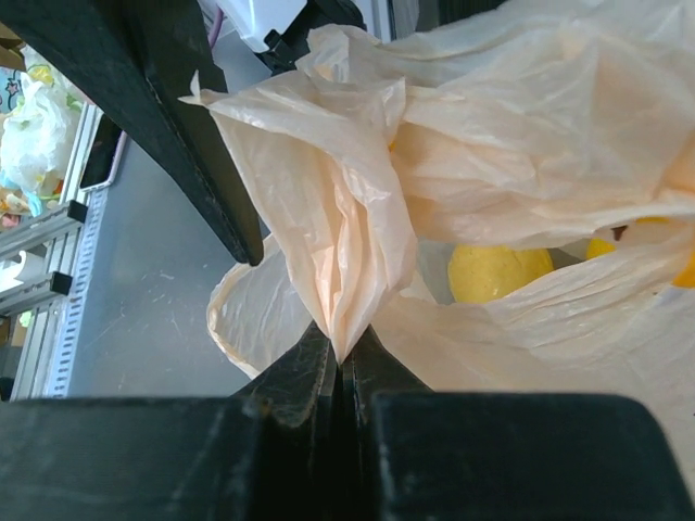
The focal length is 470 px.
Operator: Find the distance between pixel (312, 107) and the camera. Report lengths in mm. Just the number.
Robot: 90
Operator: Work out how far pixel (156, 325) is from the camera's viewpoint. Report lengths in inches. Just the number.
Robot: 21.4
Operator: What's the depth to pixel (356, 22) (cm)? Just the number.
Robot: 39.6
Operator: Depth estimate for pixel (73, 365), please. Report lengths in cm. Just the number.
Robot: 59.4
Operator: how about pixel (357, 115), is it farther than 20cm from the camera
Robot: Nope
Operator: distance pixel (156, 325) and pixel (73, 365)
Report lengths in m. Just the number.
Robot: 0.149
